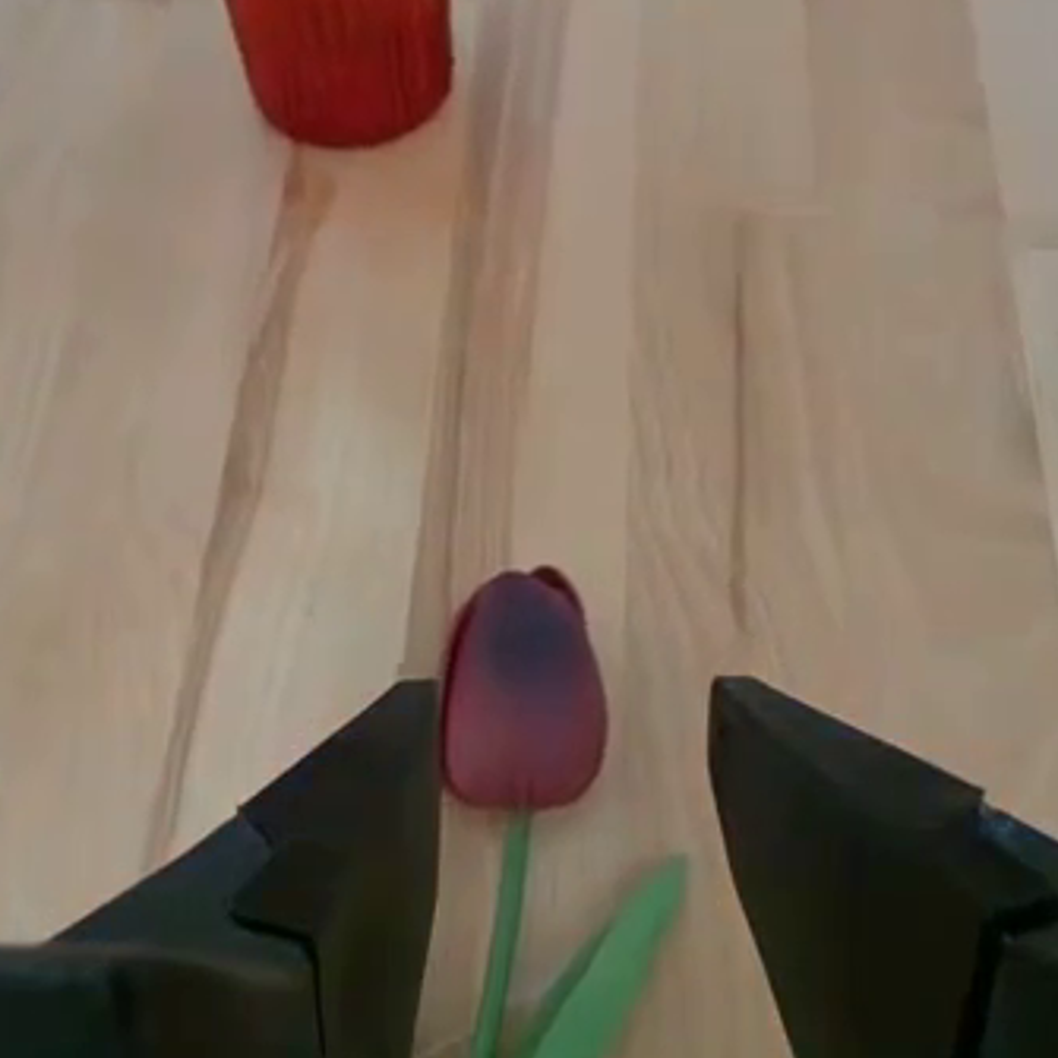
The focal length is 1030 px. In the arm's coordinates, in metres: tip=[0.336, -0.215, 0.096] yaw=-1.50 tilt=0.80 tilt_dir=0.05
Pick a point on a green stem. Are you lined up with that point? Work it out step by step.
Green stem: pixel (510, 907)
Where the gripper would land if it went straight down: (512, 883)
Gap right in the image ≈ 0.000 m
Gap up in the image ≈ -0.004 m
Image right, in the arm's axes = (cos(yaw), sin(yaw)) = (cos(-1.50), sin(-1.50)) = (0.071, -0.997)
Image up, in the arm's axes = (-sin(yaw), cos(yaw)) = (0.997, 0.071)
Move = gap right · image right + gap up · image up = 0.000 · (0.071, -0.997) + (-0.004) · (0.997, 0.071) = (-0.004, 0.000) m
New position = tip + move = (0.336, -0.215) + (-0.004, 0.000) = (0.332, -0.215) m
Length of the move = √((-0.004)² + 0.000²) = 0.004 m
Lined up (within 0.02 m)? 0.004 < 0.02, so yes
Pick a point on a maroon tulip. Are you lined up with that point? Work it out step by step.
Maroon tulip: pixel (522, 686)
Where the gripper would land if it went straight down: (512, 883)
Gap right in the image ≈ 0.000 m
Gap up in the image ≈ 0.030 m
Image right, in the arm's axes = (cos(yaw), sin(yaw)) = (cos(-1.50), sin(-1.50)) = (0.071, -0.997)
Image up, in the arm's axes = (-sin(yaw), cos(yaw)) = (0.997, 0.071)
Move = gap right · image right + gap up · image up = 0.000 · (0.071, -0.997) + 0.030 · (0.997, 0.071) = (0.030, 0.002) m
New position = tip + move = (0.336, -0.215) + (0.030, 0.002) = (0.366, -0.213) m
Length of the move = √(0.030² + 0.002²) = 0.030 m
Lined up (within 0.02 m)? 0.030 ≥ 0.02, so no
